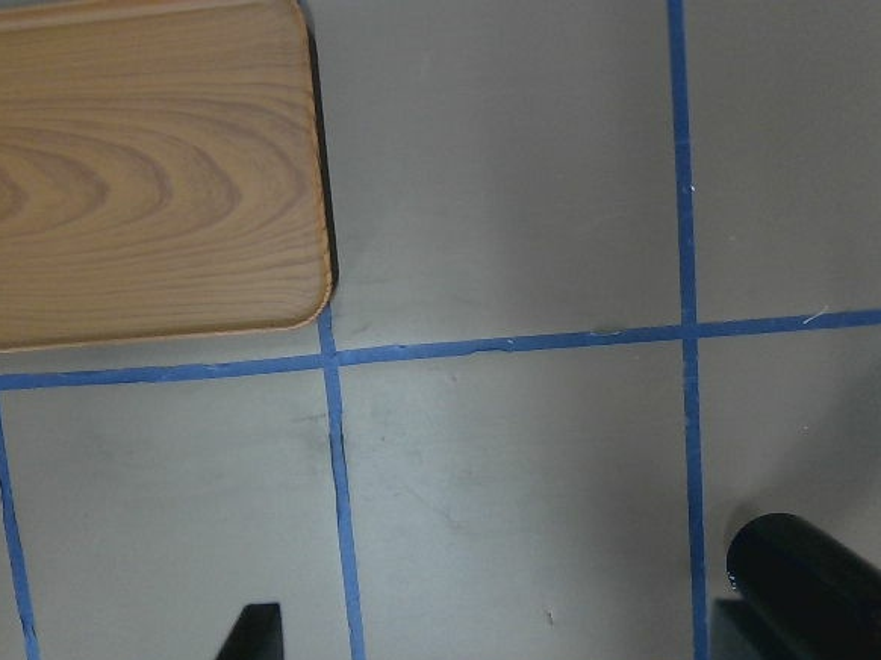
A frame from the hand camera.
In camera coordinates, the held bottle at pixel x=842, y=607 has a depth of 34 cm.
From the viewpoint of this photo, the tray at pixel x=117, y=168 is 47 cm away.
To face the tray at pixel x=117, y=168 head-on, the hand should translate 23 cm left and 16 cm up.
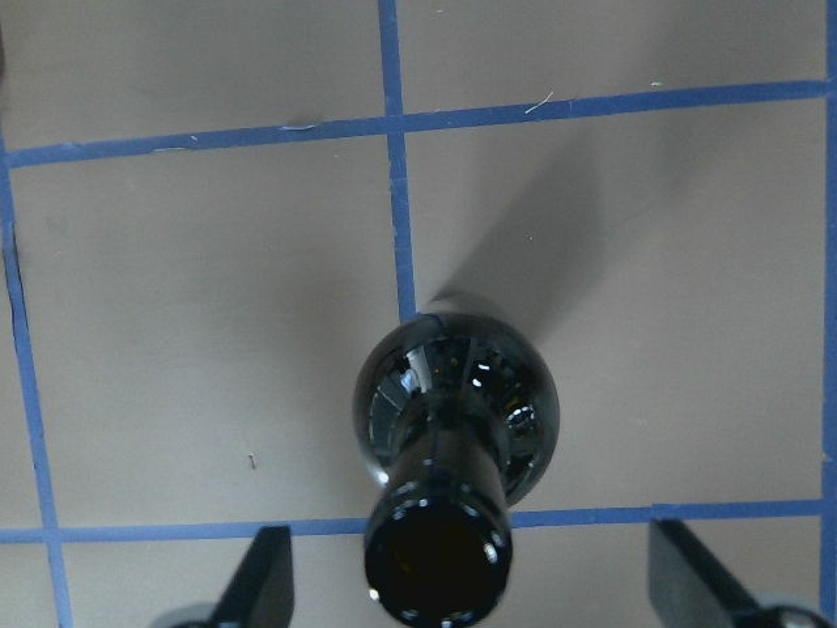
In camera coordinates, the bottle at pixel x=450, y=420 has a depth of 17 cm.
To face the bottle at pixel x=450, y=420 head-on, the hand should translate 0 cm left and 3 cm up.
